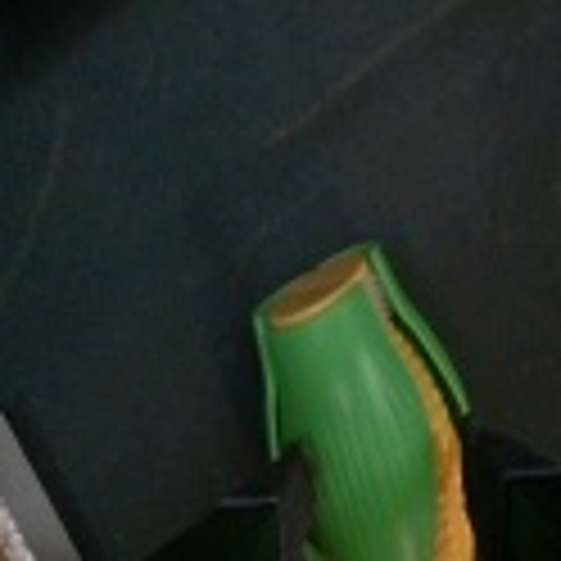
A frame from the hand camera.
Operator: What's the distance to the surface at (495, 305) from the camera position? In centimeters, please.
Robot: Roughly 19.2 cm.
Operator: Range to the surface at (251, 137)? In centimeters, please.
Robot: Maybe 18.9 cm.
Operator: Looking at this photo, what's the depth of the surface at (142, 350)? In centimeters, please.
Robot: 19.6 cm.
Operator: What's the distance from my viewpoint to the surface at (88, 242)? In centimeters, please.
Robot: Its depth is about 19.4 cm.
Operator: need distance the surface at (128, 346) to the surface at (251, 137)
In centimeters, please.
Robot: 5.3 cm or so.
Operator: Distance of the surface at (88, 242) relative to the surface at (481, 187)? In centimeters, please.
Robot: Straight line: 10.5 cm.
Operator: Let me know the depth of the surface at (128, 346). In centimeters, please.
Robot: 19.6 cm or so.
